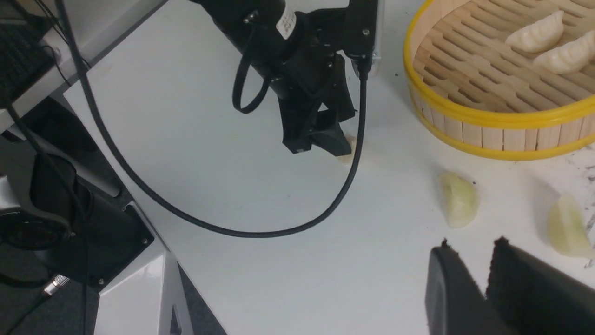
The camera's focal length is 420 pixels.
How far from the camera would you say point [525, 139] is?
Maybe 38.3 centimetres.
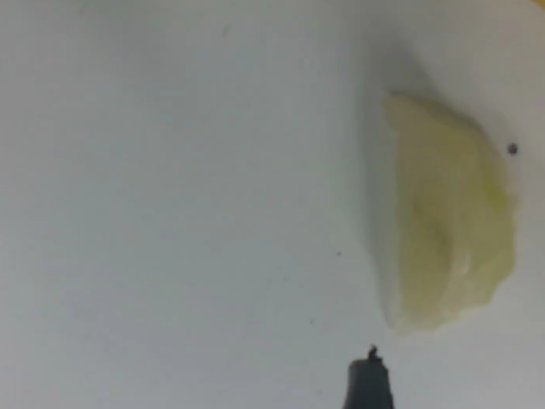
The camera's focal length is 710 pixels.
How far from the camera would you say point [412, 287] is?
Maybe 17.1 centimetres.
